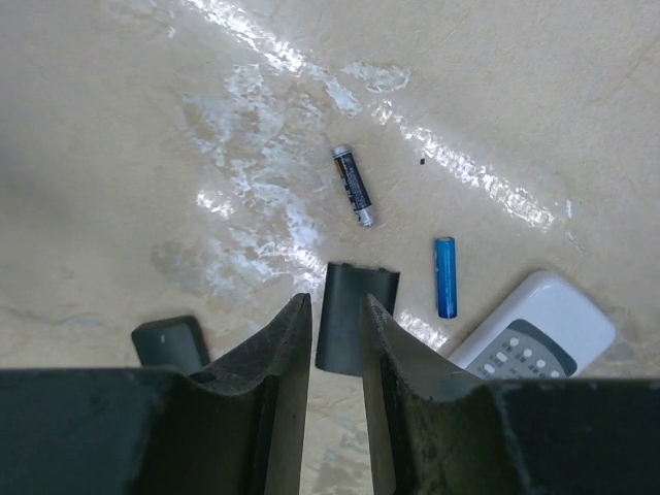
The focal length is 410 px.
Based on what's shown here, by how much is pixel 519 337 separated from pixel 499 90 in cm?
12.4

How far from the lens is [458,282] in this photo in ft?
0.721

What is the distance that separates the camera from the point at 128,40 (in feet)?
0.663

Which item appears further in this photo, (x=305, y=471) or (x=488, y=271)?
(x=305, y=471)

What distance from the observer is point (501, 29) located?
0.188 meters

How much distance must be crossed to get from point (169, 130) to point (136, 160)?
2.5 centimetres

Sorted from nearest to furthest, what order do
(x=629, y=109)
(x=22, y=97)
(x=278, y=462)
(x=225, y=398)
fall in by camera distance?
(x=225, y=398)
(x=278, y=462)
(x=629, y=109)
(x=22, y=97)

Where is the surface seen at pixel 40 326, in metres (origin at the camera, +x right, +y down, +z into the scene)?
(-0.184, 0.045, 0.247)

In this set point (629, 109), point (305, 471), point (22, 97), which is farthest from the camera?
point (305, 471)

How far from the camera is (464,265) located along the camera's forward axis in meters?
0.217

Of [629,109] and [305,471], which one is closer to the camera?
[629,109]

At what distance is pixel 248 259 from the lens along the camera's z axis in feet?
0.742

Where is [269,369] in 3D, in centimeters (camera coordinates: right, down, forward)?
(-1.4, 2.3, 8.0)

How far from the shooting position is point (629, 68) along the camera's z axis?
0.188 metres

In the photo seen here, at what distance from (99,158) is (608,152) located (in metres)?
0.264

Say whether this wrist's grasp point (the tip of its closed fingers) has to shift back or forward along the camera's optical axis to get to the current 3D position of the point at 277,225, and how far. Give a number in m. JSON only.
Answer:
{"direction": "forward", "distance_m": 0.070}

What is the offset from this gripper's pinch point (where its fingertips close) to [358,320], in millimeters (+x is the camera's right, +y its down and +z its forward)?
(12, 18, 72)

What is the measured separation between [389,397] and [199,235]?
17.7 centimetres

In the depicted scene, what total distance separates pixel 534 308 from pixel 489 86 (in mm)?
113

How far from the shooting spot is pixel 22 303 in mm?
244

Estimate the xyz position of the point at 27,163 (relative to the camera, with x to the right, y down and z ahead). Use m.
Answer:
(-0.172, -0.050, 0.222)

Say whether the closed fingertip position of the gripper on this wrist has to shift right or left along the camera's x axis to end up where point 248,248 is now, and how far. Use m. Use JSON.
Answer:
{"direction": "left", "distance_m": 0.048}

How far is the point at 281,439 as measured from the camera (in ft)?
0.269

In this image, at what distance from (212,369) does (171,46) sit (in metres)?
0.185

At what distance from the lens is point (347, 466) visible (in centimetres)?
25.5

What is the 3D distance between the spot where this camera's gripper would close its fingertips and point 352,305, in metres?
0.072

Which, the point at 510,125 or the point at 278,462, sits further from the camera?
the point at 510,125
